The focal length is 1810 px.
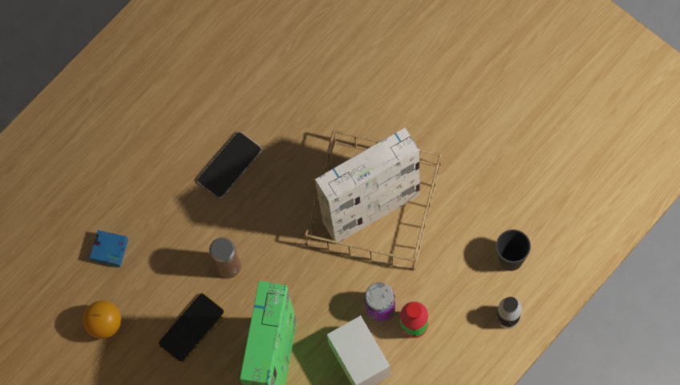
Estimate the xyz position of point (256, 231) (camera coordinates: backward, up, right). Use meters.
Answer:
(-3.824, -0.082, -0.177)

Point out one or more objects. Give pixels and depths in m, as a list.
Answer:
- phone [191, 327]: 3.757 m
- box [358, 354]: 3.636 m

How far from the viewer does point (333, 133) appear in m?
3.802

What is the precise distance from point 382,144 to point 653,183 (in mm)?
637

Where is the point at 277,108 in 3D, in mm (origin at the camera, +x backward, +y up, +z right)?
(-3906, 181, -136)

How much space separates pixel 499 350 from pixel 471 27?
2.363ft

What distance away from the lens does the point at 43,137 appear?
391.0cm

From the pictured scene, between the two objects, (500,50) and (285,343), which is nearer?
(285,343)

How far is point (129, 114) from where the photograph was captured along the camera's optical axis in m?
3.918

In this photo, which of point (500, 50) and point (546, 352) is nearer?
point (500, 50)

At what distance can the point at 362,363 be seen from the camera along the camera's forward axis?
3.630 meters

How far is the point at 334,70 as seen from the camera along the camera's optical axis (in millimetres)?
3928

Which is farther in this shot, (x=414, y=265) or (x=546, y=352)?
(x=546, y=352)

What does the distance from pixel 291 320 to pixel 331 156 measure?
0.401 meters

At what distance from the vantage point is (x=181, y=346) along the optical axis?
3746 millimetres

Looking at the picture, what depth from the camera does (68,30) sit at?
4.978m

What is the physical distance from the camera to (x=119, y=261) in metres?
3.791

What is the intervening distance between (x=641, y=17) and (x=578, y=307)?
140.9 cm
